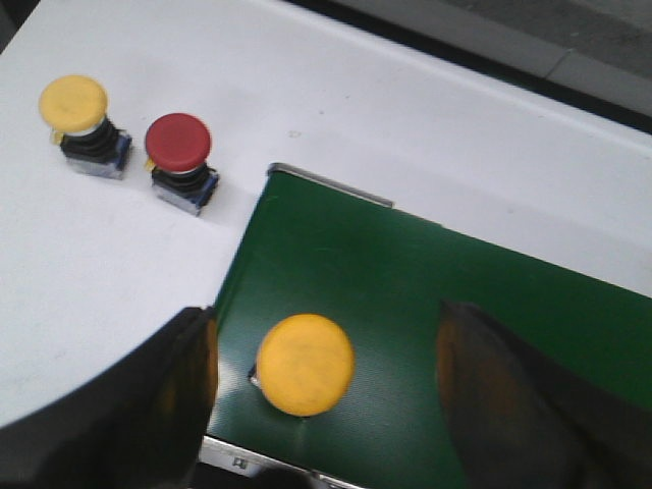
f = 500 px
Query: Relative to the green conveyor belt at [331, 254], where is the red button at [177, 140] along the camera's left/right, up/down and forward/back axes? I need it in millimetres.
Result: 91 millimeters left, 67 millimeters up and 7 millimeters forward
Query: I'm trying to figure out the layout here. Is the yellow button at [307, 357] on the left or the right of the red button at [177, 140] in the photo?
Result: Right
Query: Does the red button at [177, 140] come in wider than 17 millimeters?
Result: Yes
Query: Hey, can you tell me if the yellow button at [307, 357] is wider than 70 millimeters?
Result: No
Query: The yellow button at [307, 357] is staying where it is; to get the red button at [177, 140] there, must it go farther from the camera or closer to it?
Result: Closer
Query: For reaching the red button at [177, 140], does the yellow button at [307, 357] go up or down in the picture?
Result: Up
